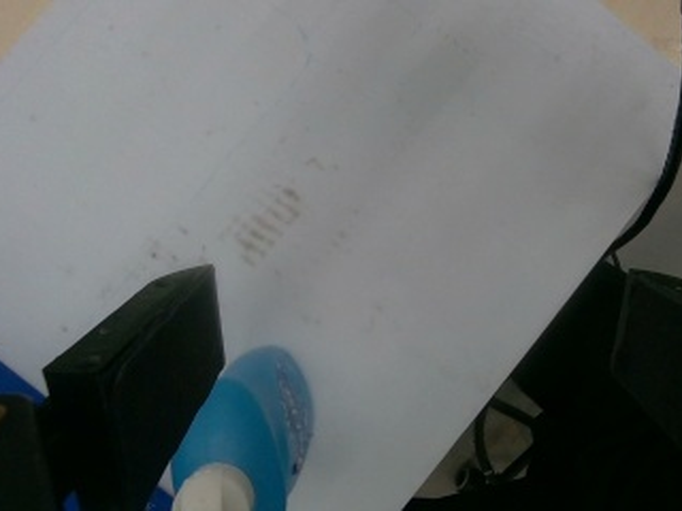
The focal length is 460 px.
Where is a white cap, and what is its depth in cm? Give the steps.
Pixel: (216, 490)
Edge pixels: (182, 487), (250, 487)
Apparent size = 250 - 182 = 68 px
Actual size: about 2.8 cm
Depth = focal length * actual size / apparent size = 460 * 2.8 / 68 = 18.9 cm
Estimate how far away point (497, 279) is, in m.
0.40
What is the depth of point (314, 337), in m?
0.39
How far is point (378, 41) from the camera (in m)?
0.40
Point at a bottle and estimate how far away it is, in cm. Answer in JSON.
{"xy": [237, 460], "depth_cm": 21.2}
